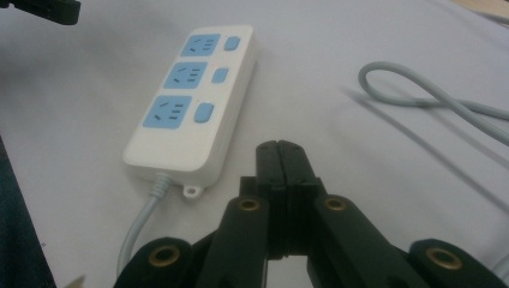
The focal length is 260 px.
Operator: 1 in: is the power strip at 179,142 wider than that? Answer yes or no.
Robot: yes
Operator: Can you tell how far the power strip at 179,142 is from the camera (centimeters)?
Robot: ~19 cm
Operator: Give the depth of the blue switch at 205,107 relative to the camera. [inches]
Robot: ~8 in
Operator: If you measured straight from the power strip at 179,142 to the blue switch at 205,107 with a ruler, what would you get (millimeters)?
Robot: ~34 mm
